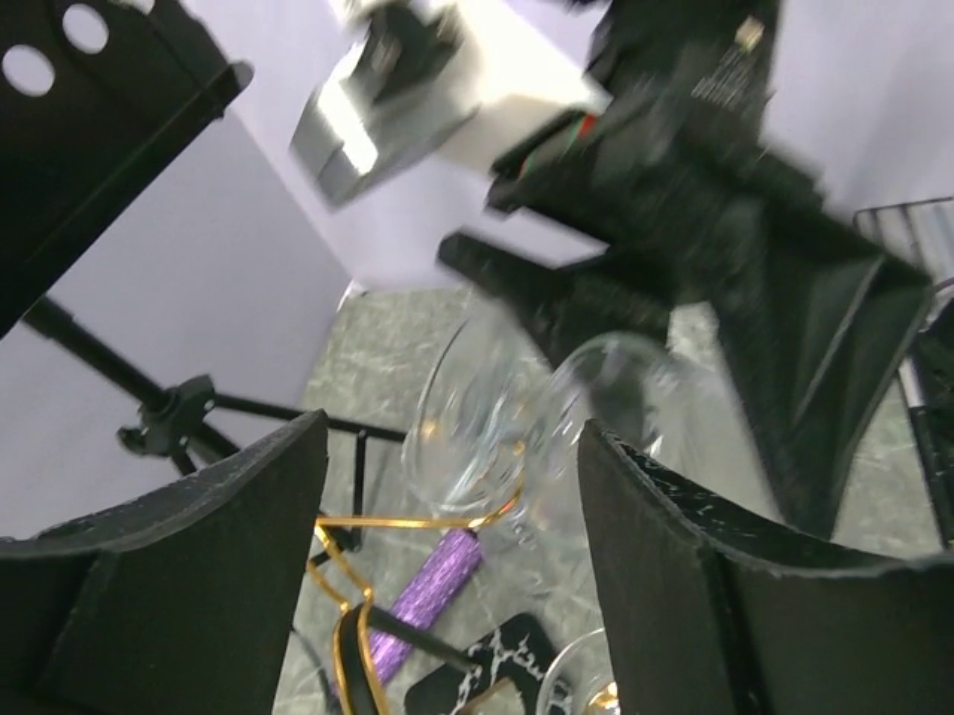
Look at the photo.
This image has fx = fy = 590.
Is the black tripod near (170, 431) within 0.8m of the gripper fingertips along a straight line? yes
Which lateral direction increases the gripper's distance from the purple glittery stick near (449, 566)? right
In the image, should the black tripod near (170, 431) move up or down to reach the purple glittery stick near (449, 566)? down
